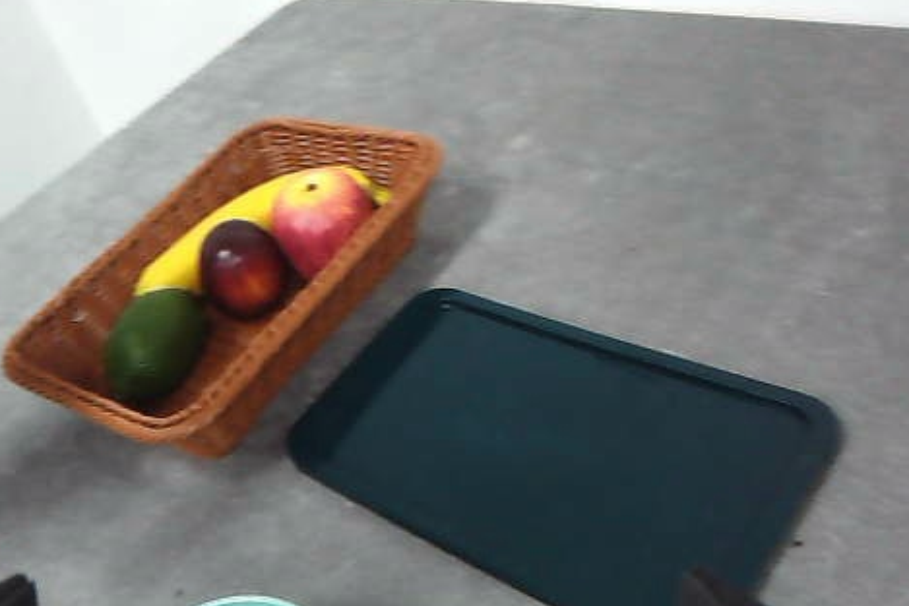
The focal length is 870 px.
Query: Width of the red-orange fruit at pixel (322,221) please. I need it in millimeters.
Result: 68 millimeters
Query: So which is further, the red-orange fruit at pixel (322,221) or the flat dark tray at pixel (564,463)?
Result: the red-orange fruit
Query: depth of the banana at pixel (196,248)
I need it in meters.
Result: 0.608 meters
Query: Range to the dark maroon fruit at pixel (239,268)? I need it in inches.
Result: 22.3 inches
